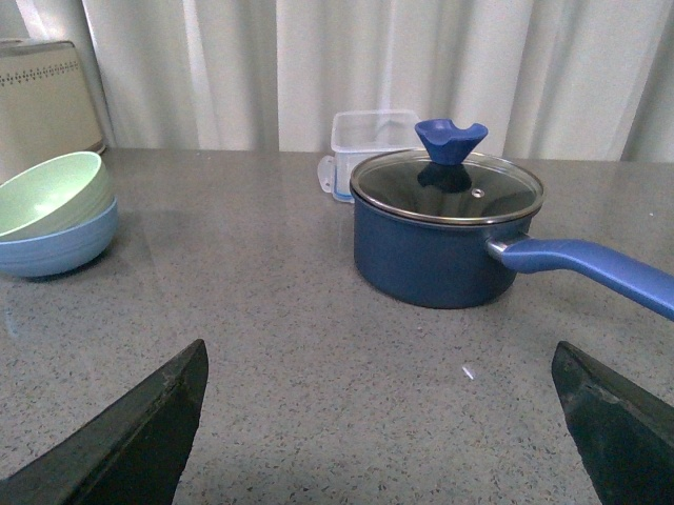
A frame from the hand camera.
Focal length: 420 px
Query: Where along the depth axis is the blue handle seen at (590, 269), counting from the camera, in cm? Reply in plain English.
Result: The camera is separated from the blue handle seen at (590, 269) by 25.2 centimeters.
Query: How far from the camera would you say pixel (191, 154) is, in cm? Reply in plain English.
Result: Seen from the camera, pixel (191, 154) lies at a depth of 74.1 centimeters.
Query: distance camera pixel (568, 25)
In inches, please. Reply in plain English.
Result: Looking through the camera, pixel (568, 25) is about 24.9 inches away.
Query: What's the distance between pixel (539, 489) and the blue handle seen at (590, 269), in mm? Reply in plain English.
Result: The straight-line distance between pixel (539, 489) and the blue handle seen at (590, 269) is 129 millimeters.
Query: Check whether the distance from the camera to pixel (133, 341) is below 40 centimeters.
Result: Yes.
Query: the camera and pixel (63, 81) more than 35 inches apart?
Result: No.
